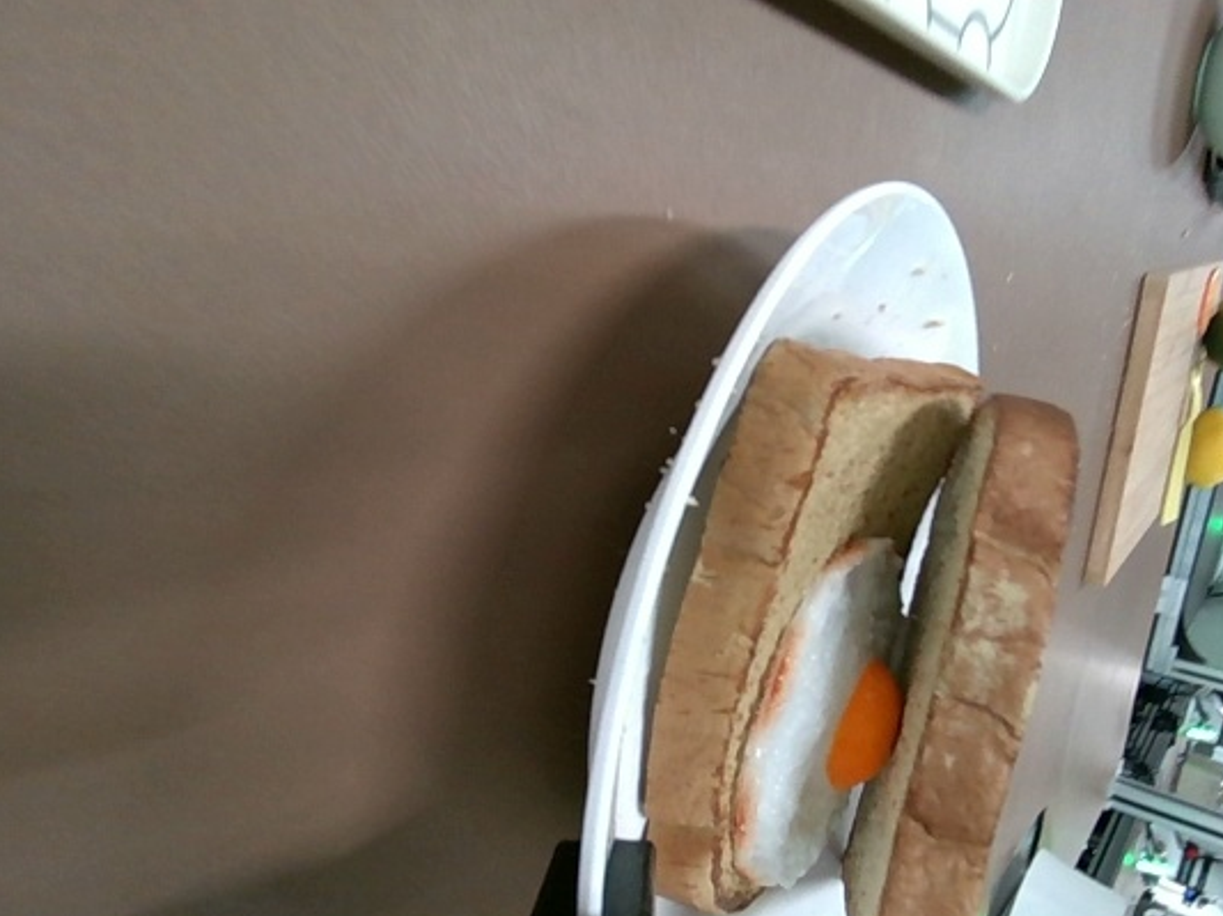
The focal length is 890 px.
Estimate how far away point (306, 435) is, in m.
0.13
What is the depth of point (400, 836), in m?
0.17
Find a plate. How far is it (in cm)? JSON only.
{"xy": [873, 281], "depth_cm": 20.2}
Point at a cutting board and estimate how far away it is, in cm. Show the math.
Location: (1175, 304)
Edges: (1106, 582), (1186, 268)
Span in the image = √((1186 - 1106)² + (582 - 268)²) = 324 px
Physical span ≈ 25.4 cm
Depth = focal length × physical span / span in the image = 890 × 25.4 / 324 = 69.8 cm
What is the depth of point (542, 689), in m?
0.19
